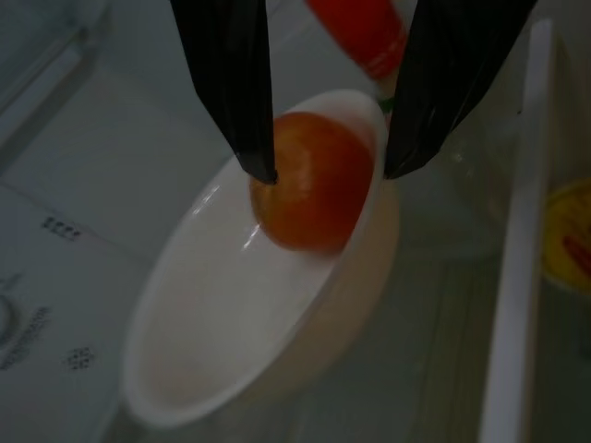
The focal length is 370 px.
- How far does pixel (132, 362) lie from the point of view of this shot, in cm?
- 17.8 centimetres.
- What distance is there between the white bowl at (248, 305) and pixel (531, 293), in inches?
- 5.6 inches.
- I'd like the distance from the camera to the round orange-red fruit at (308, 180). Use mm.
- 130 millimetres.
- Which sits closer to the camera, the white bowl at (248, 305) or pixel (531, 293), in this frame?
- Pixel (531, 293).
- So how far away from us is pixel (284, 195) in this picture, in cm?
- 13.4 centimetres.
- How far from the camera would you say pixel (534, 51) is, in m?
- 0.157 metres.
